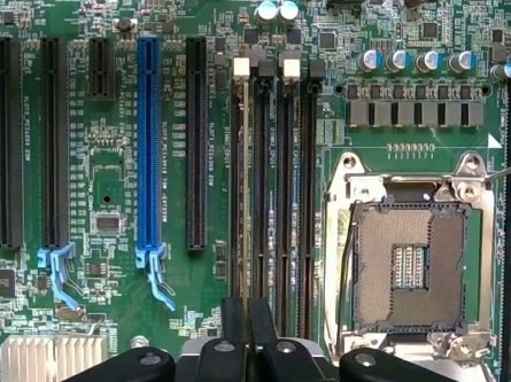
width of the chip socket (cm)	4.9
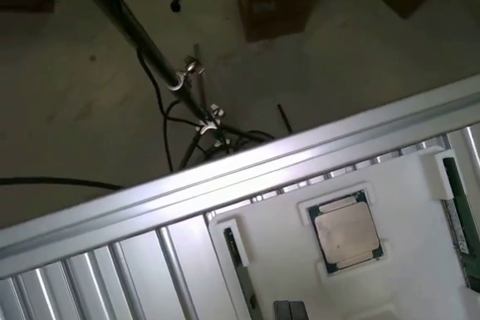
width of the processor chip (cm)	4.3
